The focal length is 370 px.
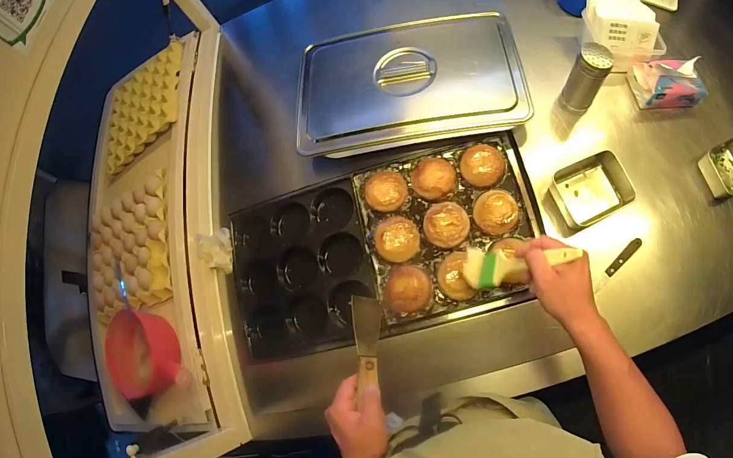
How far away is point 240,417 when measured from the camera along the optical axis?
643 mm

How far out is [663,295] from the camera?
1.646 feet

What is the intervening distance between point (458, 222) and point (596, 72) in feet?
1.15

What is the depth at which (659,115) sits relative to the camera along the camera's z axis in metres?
0.56

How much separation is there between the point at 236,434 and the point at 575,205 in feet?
2.50

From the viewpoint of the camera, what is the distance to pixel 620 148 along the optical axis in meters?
0.60

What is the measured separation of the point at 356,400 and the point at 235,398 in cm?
34.2

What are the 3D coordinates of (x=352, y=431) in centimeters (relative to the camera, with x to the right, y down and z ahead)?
(-2.7, 23.9, 40.0)

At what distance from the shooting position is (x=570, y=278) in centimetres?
37.1

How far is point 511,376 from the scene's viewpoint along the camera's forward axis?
66.4 cm

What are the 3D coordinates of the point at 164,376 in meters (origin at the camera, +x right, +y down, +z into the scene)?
(-0.345, 0.226, 0.508)

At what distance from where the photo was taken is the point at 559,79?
2.290 feet

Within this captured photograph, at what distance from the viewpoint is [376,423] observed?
404 millimetres

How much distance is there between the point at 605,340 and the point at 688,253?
14.76 inches

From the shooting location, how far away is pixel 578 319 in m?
0.35

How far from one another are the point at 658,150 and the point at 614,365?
497mm

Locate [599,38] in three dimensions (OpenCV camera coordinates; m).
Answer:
(0.429, -0.390, 0.551)
